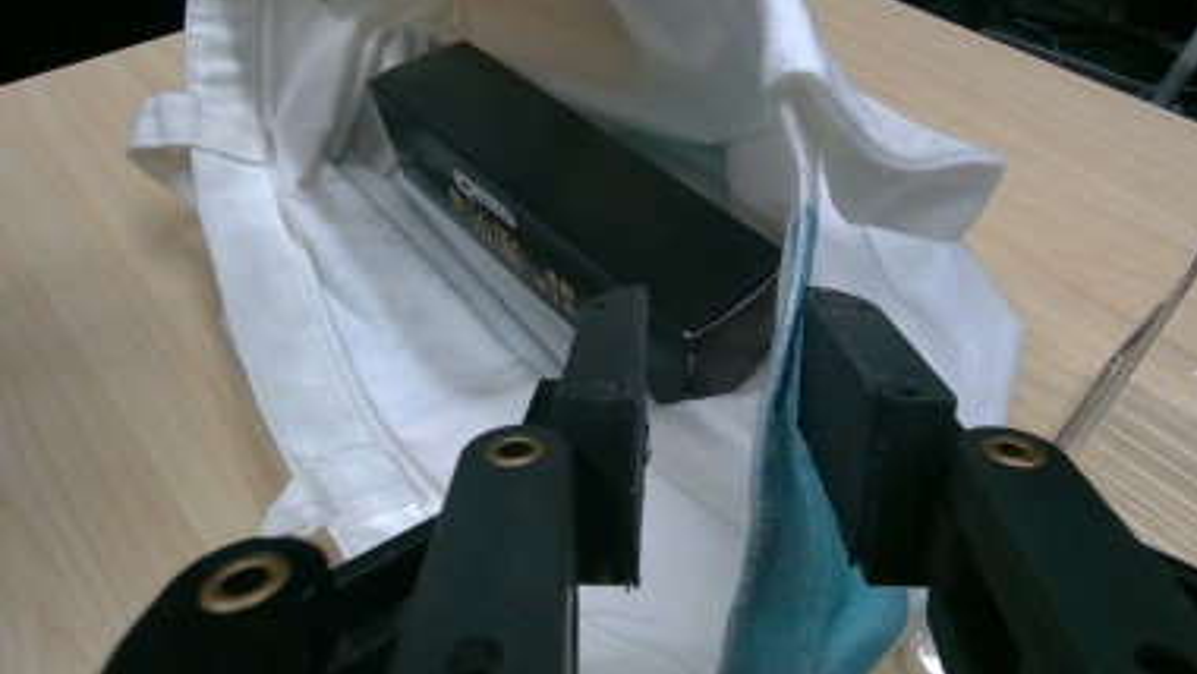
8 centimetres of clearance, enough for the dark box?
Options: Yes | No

Yes

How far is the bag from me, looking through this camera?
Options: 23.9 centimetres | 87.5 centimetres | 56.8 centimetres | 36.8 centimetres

23.9 centimetres

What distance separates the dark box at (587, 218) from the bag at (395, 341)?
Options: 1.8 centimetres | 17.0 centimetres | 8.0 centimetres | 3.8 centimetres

8.0 centimetres

